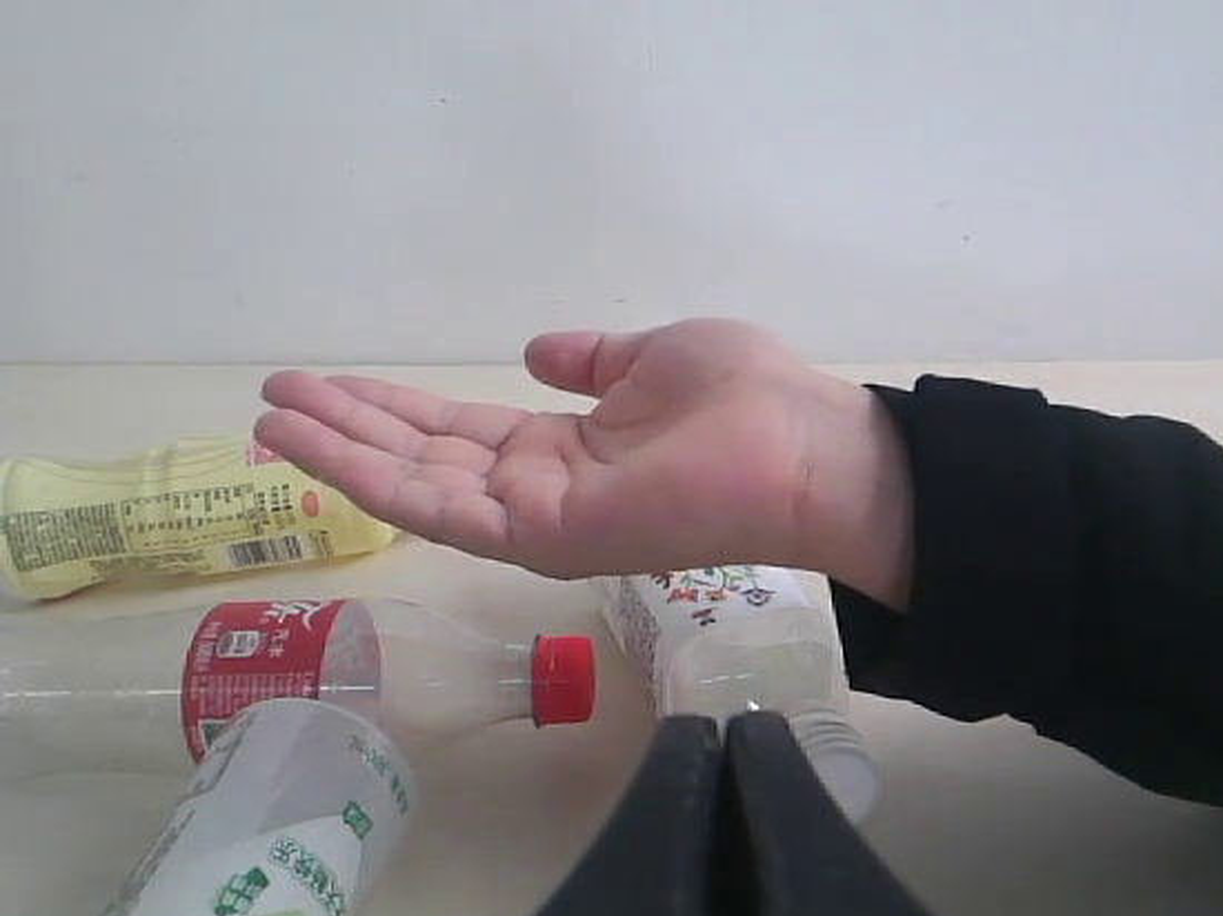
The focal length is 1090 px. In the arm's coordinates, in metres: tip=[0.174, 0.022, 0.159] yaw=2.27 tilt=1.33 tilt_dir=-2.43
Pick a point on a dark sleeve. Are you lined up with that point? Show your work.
Dark sleeve: pixel (1197, 612)
Where the gripper would land if lowered straight down: below the image
Offset right in the image: about 0.106 m
Offset up in the image: about 0.108 m
Image right, in the arm's axes = (cos(yaw), sin(yaw)) = (cos(2.27), sin(2.27)) = (-0.644, 0.765)
Image up, in the arm's axes = (-sin(yaw), cos(yaw)) = (-0.765, -0.644)
Move = offset right * image right + offset up * image up = 0.106 * (-0.644, 0.765) + 0.108 * (-0.765, -0.644) = (-0.151, 0.012) m
Goal = tip + move = (0.174, 0.022) + (-0.151, 0.012) = (0.023, 0.034) m
Distance to move = sqrt((-0.151)^2 + 0.012^2) = 0.151 m
Lined up (within 0.02 m)? 0.151 >= 0.02, so no
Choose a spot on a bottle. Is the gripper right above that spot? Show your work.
Bottle: pixel (210, 505)
Where the gripper would land if lowered straight down: below the image
Offset right in the image: about -0.218 m
Offset up in the image: about 0.308 m
Image right, in the arm's axes = (cos(yaw), sin(yaw)) = (cos(2.27), sin(2.27)) = (-0.644, 0.765)
Image up, in the arm's axes = (-sin(yaw), cos(yaw)) = (-0.765, -0.644)
Move = offset right * image right + offset up * image up = -0.218 * (-0.644, 0.765) + 0.308 * (-0.765, -0.644) = (-0.095, -0.365) m
Goal = tip + move = (0.174, 0.022) + (-0.095, -0.365) = (0.079, -0.343) m
Distance to move = sqrt((-0.095)^2 + (-0.365)^2) = 0.377 m
Lined up (within 0.02 m)? 0.377 >= 0.02, so no
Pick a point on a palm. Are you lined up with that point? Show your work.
Palm: pixel (674, 476)
Where the gripper would land if lowered straight down: below the image
Offset right in the image: about -0.010 m
Offset up in the image: about 0.130 m
Image right, in the arm's axes = (cos(yaw), sin(yaw)) = (cos(2.27), sin(2.27)) = (-0.644, 0.765)
Image up, in the arm's axes = (-sin(yaw), cos(yaw)) = (-0.765, -0.644)
Move = offset right * image right + offset up * image up = -0.010 * (-0.644, 0.765) + 0.130 * (-0.765, -0.644) = (-0.093, -0.091) m
Goal = tip + move = (0.174, 0.022) + (-0.093, -0.091) = (0.081, -0.069) m
Distance to move = sqrt((-0.093)^2 + (-0.091)^2) = 0.130 m
Lined up (within 0.02 m)? 0.130 >= 0.02, so no
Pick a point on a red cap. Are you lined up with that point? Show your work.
Red cap: pixel (561, 672)
Where the gripper would land if lowered straight down: below the image
Offset right in the image: about -0.053 m
Offset up in the image: about 0.184 m
Image right, in the arm's axes = (cos(yaw), sin(yaw)) = (cos(2.27), sin(2.27)) = (-0.644, 0.765)
Image up, in the arm's axes = (-sin(yaw), cos(yaw)) = (-0.765, -0.644)
Move = offset right * image right + offset up * image up = -0.053 * (-0.644, 0.765) + 0.184 * (-0.765, -0.644) = (-0.107, -0.159) m
Goal = tip + move = (0.174, 0.022) + (-0.107, -0.159) = (0.067, -0.137) m
Distance to move = sqrt((-0.107)^2 + (-0.159)^2) = 0.192 m
Lined up (within 0.02 m)? 0.192 >= 0.02, so no
